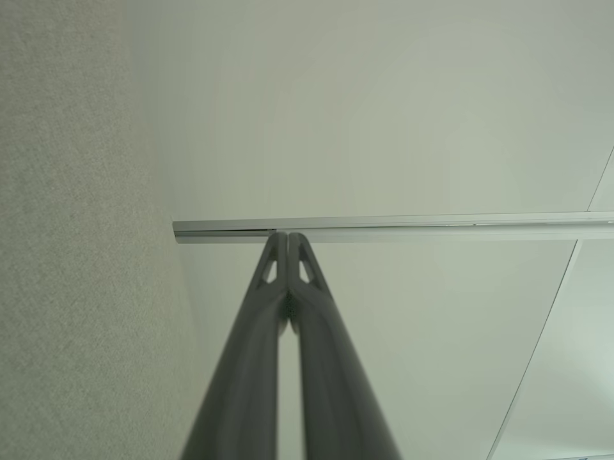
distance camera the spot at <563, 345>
94.0 cm

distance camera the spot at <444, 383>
105.0 cm

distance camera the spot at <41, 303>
18.5 cm

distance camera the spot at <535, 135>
67.6 cm

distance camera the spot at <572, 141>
68.3 cm

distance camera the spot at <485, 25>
57.4 cm

